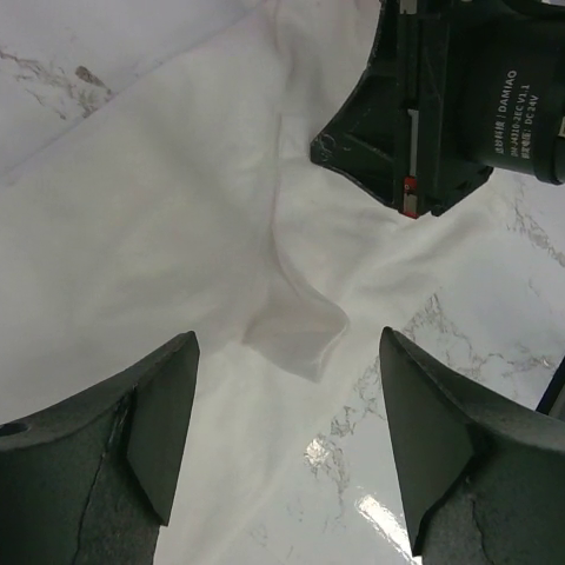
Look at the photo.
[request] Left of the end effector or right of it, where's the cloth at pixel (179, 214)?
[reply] left
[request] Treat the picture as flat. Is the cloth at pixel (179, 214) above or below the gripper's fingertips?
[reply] above
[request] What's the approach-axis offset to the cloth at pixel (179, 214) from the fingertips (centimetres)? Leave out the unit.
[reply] 11.2
